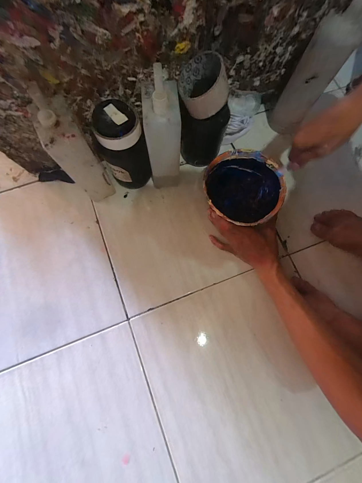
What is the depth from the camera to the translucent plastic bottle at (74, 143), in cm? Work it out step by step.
Edge pixels: (29, 83), (101, 200)
Real span across the view ≈ 27.4 cm
Span in pixels = sqrt((101 - 29)^2 + (200 - 83)^2) = 137 px
Focal length ≈ 190 px
Distance from the camera = focal length * real span / span in pixels = 190 * 27.4 / 137 = 38.0 cm
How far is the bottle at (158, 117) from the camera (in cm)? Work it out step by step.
Edge pixels: (158, 62), (165, 187)
Real span across the view ≈ 25.8 cm
Span in pixels = sqrt((165 - 158)^2 + (187 - 62)^2) = 125 px
Distance from the camera = focal length * real span / span in pixels = 190 * 25.8 / 125 = 39.2 cm
